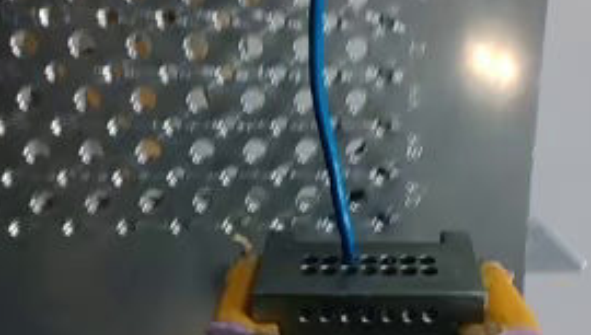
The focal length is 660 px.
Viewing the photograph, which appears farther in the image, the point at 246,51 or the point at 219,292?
the point at 219,292

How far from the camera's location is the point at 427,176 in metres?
0.259

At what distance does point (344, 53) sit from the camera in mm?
248

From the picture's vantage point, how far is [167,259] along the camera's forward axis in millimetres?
267

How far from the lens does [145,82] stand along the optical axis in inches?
9.90

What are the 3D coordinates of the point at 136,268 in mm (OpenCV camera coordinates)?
(-62, 40, 268)

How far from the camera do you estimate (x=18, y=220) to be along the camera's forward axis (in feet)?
0.864

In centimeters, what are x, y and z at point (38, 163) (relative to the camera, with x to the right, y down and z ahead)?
(-9.6, -0.1, 25.9)

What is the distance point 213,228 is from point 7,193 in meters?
0.077

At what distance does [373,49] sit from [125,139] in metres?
0.099

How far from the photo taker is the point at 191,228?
26.4cm

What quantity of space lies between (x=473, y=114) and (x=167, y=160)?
12.0 centimetres

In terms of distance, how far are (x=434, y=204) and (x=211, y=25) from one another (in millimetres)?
110

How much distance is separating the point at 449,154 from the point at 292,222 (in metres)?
0.068

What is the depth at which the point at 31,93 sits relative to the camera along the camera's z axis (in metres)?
0.252

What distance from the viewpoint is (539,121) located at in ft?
0.864

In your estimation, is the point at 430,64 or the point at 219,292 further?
the point at 219,292

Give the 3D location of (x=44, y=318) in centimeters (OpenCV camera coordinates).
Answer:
(-9.9, 6.0, 27.3)

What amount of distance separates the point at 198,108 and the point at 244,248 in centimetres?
5.8

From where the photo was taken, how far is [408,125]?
0.255 meters
